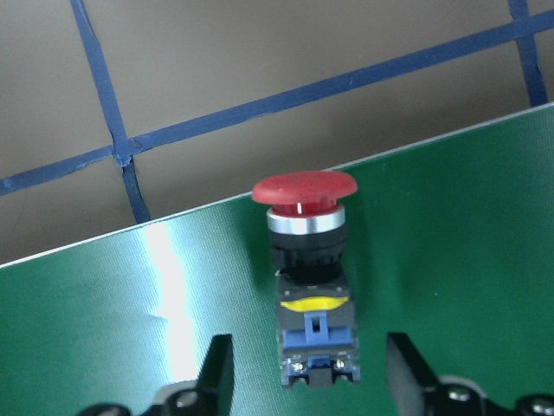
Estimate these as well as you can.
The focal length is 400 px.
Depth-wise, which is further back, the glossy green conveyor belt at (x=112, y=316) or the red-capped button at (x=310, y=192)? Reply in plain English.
Ranking the glossy green conveyor belt at (x=112, y=316) and the red-capped button at (x=310, y=192) by depth, the farther comes out as the glossy green conveyor belt.
